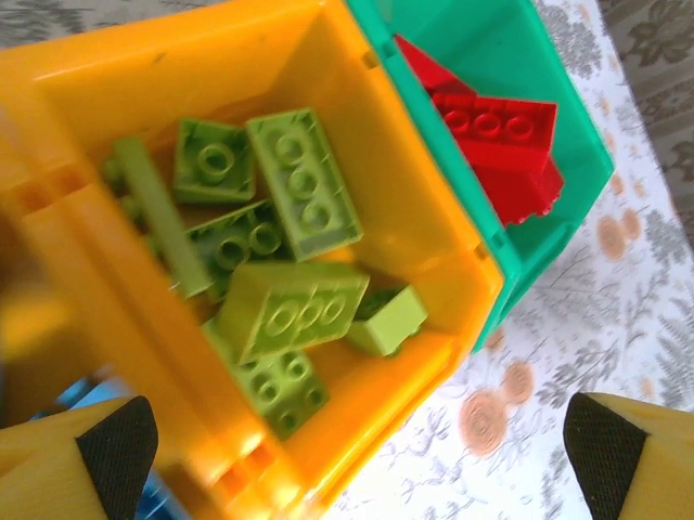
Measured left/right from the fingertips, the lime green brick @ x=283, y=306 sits 1 inch left.
